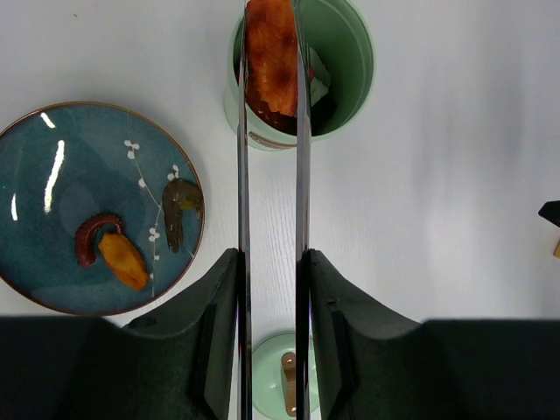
### Is the spot at pixel [501, 47] more in the foreground than the spot at pixel [325, 387]?
(a) No
(b) Yes
(a)

### Depth reading at the spot at pixel [320, 13]?
(a) 10.0 inches
(b) 5.2 inches
(a)

### From this vantage point, how far off is the spot at pixel [272, 330]?
(a) 71.5 inches
(b) 34.2 inches
(c) 149.3 inches
(d) 16.4 inches
(d)

### Judging from the image, how far is the spot at pixel [272, 330] from the spot at pixel [320, 13]?
(a) 39.5 inches
(b) 13.3 inches
(c) 22.9 inches
(d) 68.2 inches
(b)

### Need to know how much deeper the spot at pixel [452, 171] is than the spot at pixel [140, 135].
(a) 3.6 inches
(b) 2.1 inches
(a)

### What's the range from the camera to the spot at pixel [351, 379]?
(a) 5.7 inches
(b) 2.7 inches
(b)

